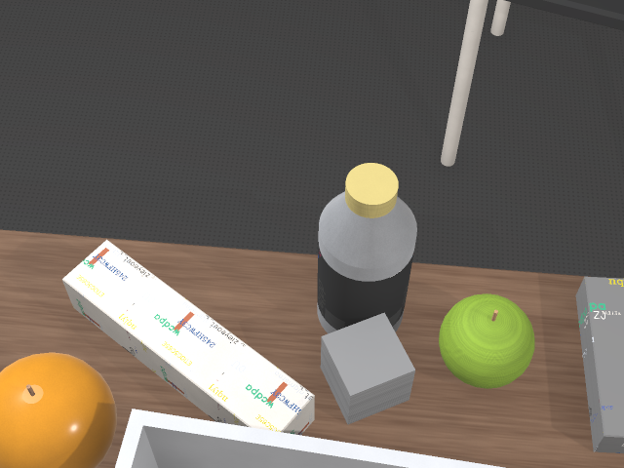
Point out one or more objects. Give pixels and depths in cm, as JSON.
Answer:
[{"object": "bottle", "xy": [365, 251], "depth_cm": 55.4}]

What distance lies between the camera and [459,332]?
23.32 inches

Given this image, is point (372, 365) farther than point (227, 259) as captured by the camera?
No

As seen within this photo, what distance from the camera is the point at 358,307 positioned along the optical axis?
597mm

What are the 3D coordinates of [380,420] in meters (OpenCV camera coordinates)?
(0.044, 0.120, 0.612)

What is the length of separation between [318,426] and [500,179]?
1278 millimetres

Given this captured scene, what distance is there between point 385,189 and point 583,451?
0.218 metres

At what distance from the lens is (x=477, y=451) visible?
23.63 inches

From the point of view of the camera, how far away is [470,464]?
517 mm

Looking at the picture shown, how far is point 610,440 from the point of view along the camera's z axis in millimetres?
583

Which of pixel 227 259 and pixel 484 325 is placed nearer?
pixel 484 325

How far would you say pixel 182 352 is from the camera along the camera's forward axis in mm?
595

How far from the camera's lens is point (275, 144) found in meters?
1.862

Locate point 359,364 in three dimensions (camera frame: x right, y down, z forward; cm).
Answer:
(2.9, 8.0, 58.5)

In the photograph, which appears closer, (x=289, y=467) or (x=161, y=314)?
(x=289, y=467)

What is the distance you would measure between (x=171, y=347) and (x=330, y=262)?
115mm

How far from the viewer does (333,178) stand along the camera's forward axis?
5.955ft

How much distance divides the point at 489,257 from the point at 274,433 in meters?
1.239
